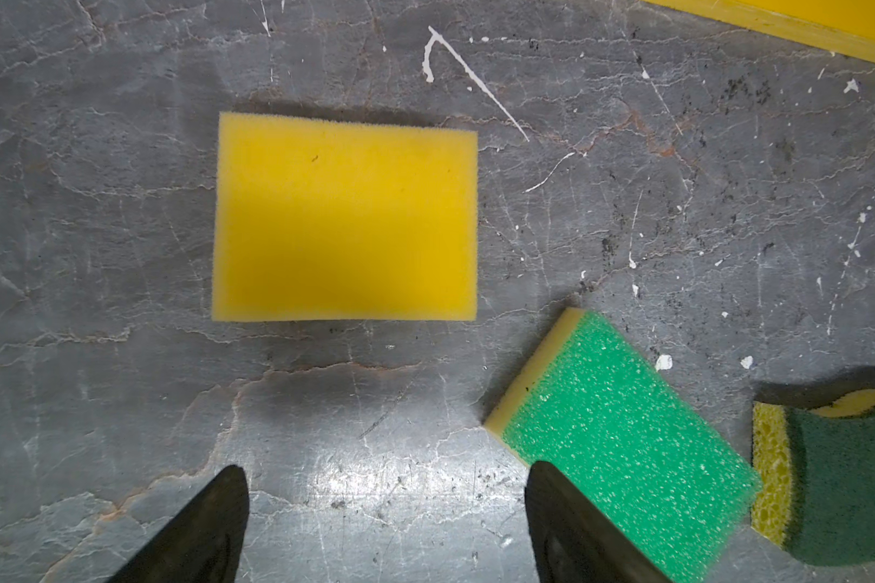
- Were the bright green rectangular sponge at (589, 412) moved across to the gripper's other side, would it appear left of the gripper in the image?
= yes
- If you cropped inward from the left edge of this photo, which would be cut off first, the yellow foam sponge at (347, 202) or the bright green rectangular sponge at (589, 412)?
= the yellow foam sponge
